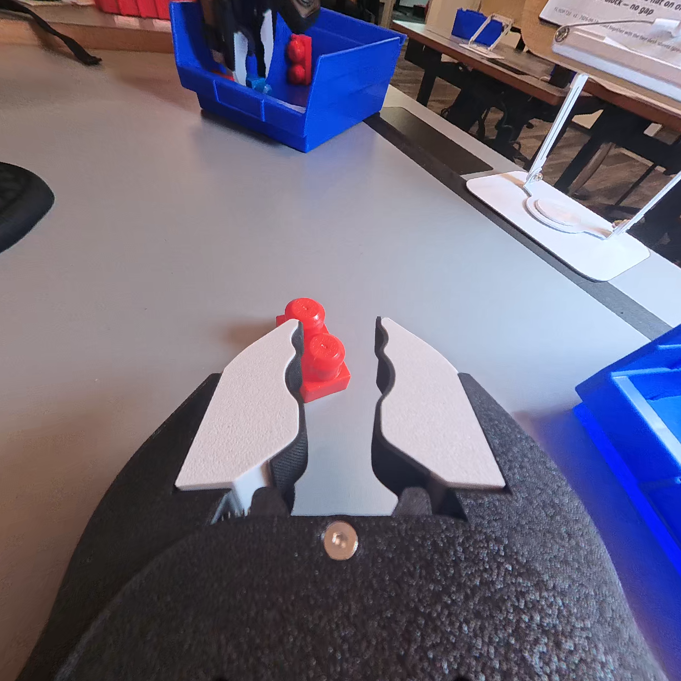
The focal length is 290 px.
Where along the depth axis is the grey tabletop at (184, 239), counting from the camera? about 26.2 cm
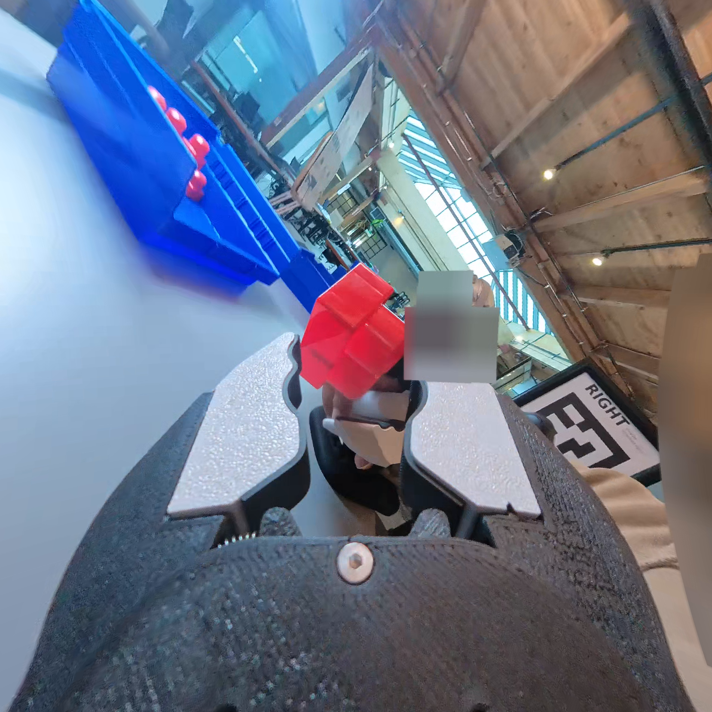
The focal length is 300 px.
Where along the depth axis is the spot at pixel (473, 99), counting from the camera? about 418.6 cm
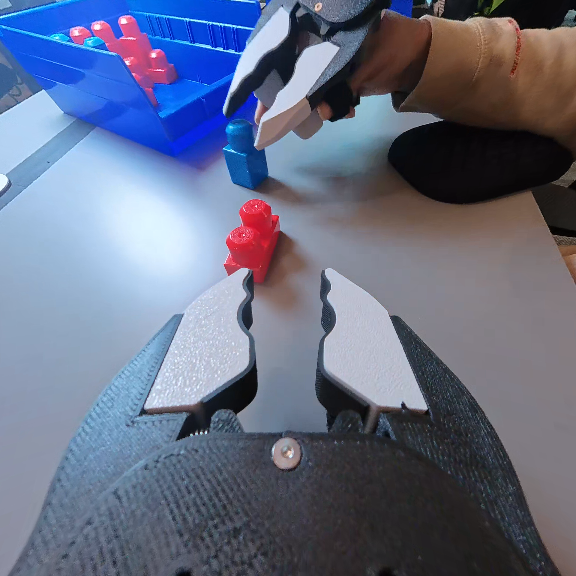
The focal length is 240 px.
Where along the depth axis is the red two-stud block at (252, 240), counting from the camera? about 17.9 cm
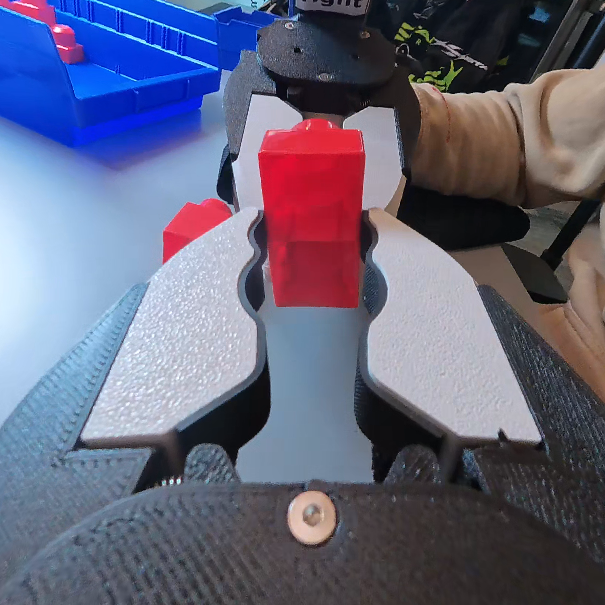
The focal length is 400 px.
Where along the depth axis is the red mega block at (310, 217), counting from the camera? about 12.4 cm
